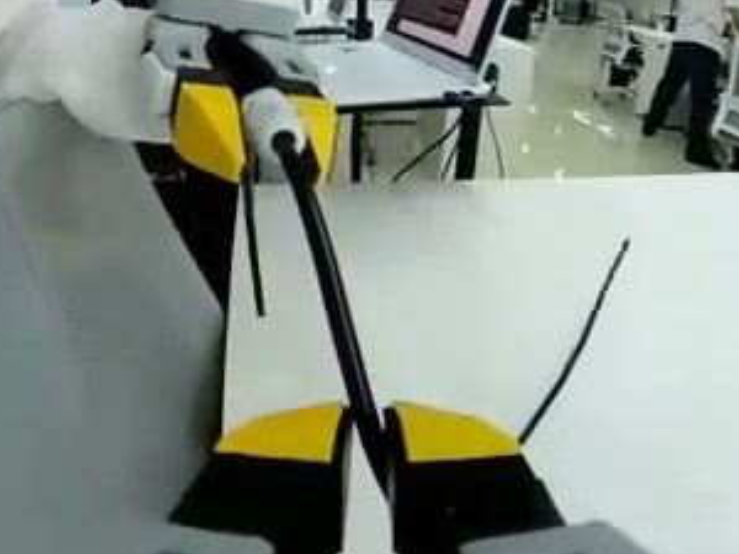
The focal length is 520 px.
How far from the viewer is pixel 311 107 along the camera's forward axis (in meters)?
0.212

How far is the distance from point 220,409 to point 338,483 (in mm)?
338

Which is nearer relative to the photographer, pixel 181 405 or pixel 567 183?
pixel 181 405

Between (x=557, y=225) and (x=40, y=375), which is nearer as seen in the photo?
(x=40, y=375)

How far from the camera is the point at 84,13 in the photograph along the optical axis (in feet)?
0.904

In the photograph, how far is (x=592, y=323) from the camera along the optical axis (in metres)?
0.476

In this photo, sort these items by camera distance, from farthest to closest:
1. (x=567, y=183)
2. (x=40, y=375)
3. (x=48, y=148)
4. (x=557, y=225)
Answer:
(x=567, y=183)
(x=557, y=225)
(x=48, y=148)
(x=40, y=375)

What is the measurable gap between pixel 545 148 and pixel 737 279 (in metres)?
2.794

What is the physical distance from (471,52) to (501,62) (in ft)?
4.959

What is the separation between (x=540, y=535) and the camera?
70mm

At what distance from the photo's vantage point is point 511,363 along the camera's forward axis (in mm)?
431

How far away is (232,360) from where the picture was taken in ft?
1.364

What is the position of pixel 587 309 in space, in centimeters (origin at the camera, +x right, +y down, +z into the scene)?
(22.0, 3.9, 49.6)

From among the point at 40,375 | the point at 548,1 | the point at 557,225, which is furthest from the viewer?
the point at 548,1

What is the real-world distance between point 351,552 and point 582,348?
279 mm

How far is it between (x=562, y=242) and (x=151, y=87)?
1.730 ft

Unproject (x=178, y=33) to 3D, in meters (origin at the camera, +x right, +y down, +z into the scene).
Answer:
(-0.098, -0.119, 0.228)

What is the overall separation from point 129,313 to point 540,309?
1.221 ft

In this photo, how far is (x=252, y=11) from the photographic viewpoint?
0.801 feet

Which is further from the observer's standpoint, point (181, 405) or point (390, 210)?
point (390, 210)

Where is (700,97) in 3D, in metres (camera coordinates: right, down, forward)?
(2.312, -1.137, 2.901)

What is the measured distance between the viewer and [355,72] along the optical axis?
0.685 metres

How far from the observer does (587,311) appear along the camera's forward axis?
0.494 meters
